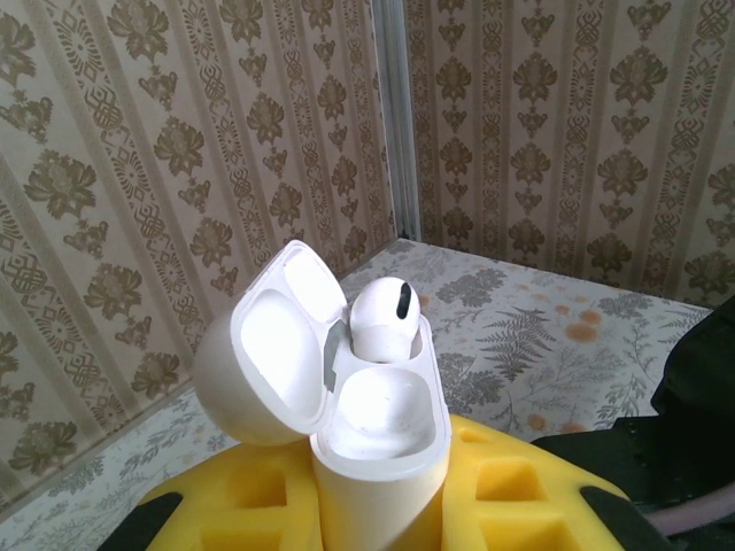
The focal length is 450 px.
Estimate how far the point at [407, 435] lies from the point at [422, 85] in the physical scene. A rough figure will do. Don't use digits. thirty-three inches
Depth to the point at [85, 118], please. A rough figure will do. Don't use digits. nineteen inches
what depth is the point at [214, 250] at
A rough figure will do. Don't use digits. twenty-five inches
